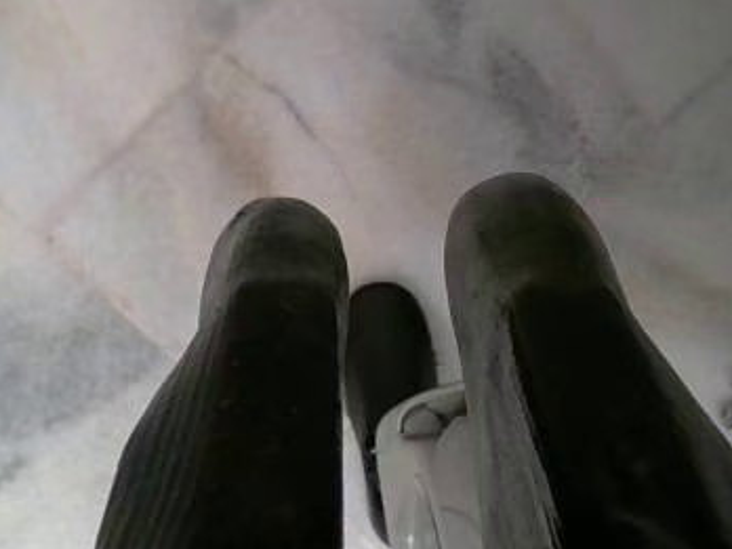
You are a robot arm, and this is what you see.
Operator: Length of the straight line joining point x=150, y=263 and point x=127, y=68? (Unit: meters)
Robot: Roughly 0.156 m.
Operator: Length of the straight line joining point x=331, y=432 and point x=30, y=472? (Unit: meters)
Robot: Roughly 0.647 m.
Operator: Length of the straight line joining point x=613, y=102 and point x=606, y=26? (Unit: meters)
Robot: Roughly 0.060 m.
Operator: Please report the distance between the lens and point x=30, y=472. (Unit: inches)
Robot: Roughly 26.2 in.
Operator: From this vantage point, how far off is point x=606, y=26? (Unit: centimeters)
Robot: Roughly 66.3 cm.
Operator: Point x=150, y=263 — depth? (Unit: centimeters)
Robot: Roughly 66.2 cm.
